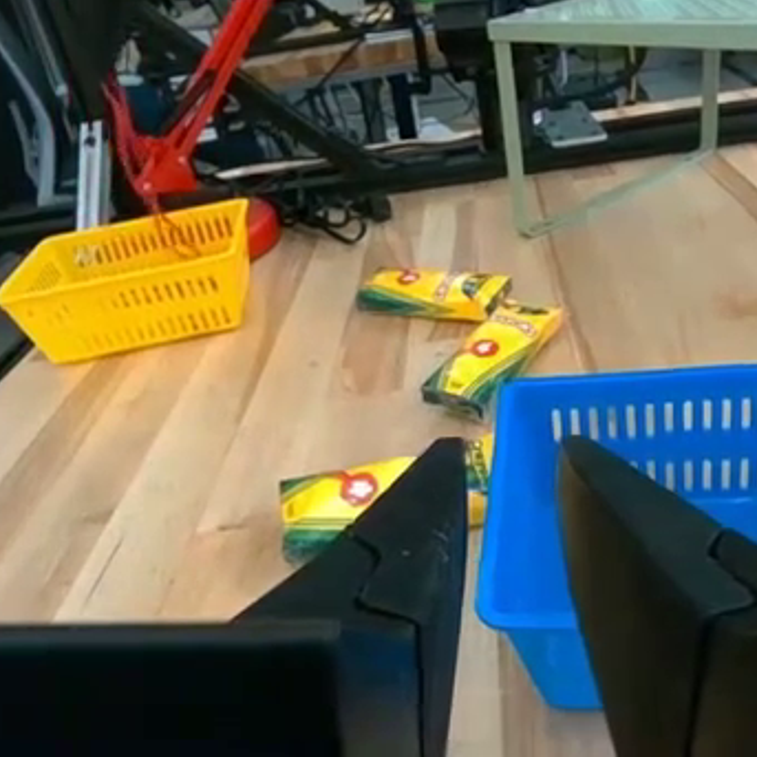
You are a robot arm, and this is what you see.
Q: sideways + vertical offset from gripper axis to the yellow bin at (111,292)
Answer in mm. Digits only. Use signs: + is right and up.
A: -228, -66
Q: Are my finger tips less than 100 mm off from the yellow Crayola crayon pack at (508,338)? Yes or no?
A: No
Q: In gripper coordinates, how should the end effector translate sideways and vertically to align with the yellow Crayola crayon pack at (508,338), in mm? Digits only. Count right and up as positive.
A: 15, -71
